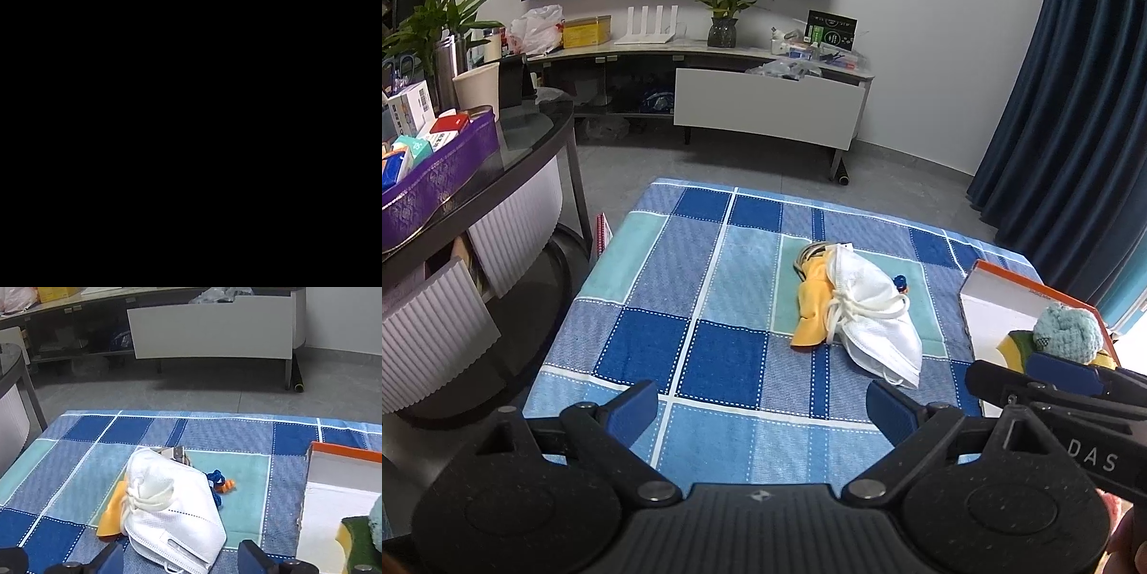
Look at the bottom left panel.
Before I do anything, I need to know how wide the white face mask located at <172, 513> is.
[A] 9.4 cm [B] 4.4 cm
A

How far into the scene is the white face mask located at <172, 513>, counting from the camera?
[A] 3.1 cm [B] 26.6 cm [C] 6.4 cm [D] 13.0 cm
B

